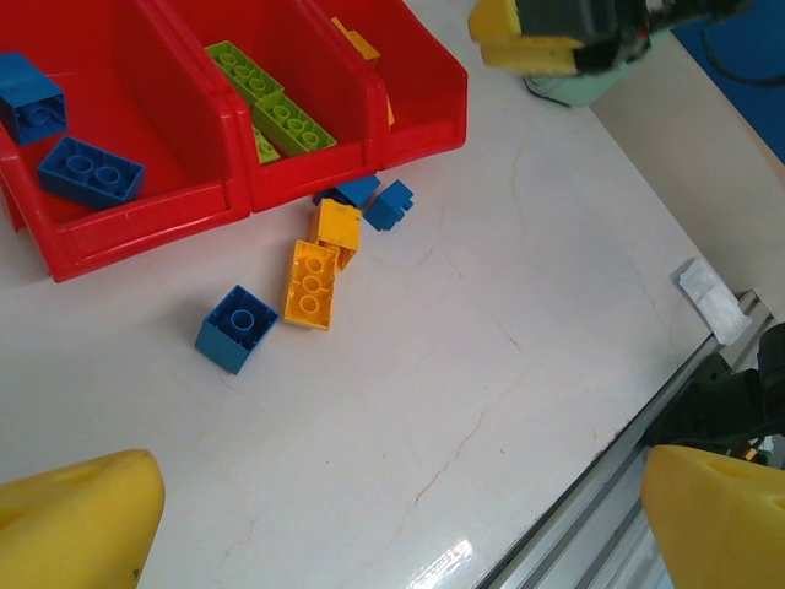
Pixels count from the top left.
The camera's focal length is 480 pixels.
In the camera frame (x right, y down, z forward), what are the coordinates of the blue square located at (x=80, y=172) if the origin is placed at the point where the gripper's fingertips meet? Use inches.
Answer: (-7.3, -4.2, 7.4)
